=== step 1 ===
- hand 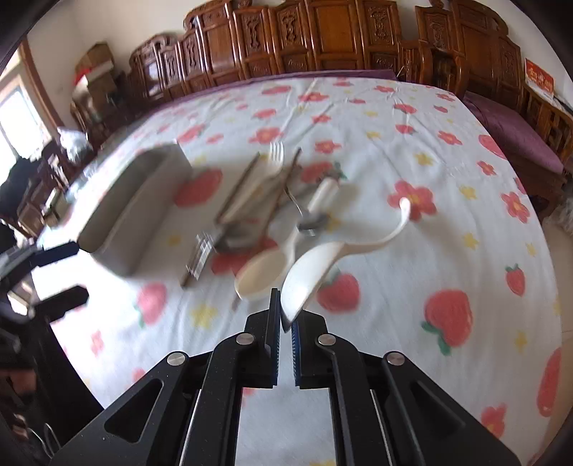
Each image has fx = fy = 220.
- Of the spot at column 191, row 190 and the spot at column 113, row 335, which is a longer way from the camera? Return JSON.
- {"result": "spot at column 191, row 190"}
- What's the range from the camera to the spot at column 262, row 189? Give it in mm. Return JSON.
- {"result_mm": 252}
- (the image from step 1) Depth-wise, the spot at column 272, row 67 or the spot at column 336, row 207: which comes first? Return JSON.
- {"result": "spot at column 336, row 207"}
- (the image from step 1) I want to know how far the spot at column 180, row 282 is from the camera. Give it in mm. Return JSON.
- {"result_mm": 202}
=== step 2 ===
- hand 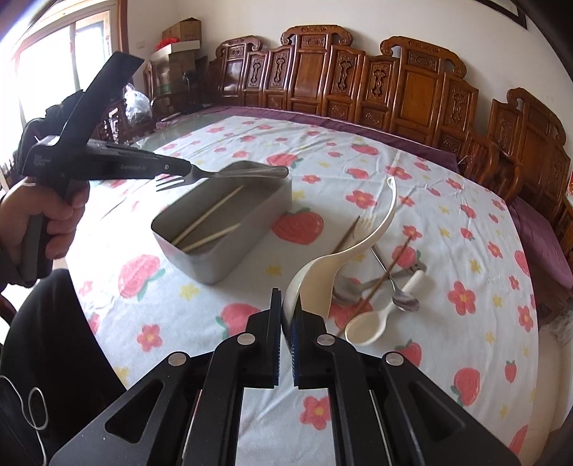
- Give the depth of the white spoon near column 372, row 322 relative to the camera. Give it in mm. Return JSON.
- {"result_mm": 213}
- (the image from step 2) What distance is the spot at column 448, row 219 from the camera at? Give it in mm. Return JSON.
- {"result_mm": 345}
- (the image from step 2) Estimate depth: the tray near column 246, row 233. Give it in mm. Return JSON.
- {"result_mm": 269}
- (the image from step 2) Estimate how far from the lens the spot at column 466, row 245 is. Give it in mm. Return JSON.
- {"result_mm": 297}
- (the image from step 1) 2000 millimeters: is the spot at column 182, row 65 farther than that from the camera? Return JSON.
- {"result": false}
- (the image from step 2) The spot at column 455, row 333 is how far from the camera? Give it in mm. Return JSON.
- {"result_mm": 195}
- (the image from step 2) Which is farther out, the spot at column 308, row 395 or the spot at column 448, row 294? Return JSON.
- {"result": "spot at column 448, row 294"}
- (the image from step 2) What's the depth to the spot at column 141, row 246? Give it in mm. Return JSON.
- {"result_mm": 300}
